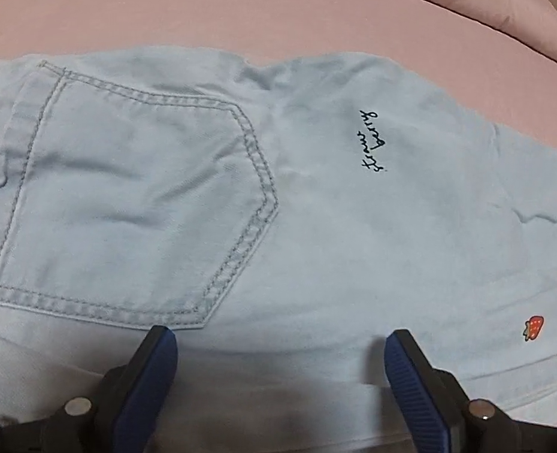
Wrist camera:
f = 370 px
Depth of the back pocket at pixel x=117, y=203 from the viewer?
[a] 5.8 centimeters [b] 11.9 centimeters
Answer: [b] 11.9 centimeters
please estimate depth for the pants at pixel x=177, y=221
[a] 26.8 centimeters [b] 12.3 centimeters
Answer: [b] 12.3 centimeters
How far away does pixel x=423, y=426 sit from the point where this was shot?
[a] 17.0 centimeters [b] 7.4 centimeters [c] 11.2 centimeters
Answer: [b] 7.4 centimeters
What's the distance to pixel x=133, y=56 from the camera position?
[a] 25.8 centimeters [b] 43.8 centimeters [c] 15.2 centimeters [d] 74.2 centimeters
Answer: [c] 15.2 centimeters
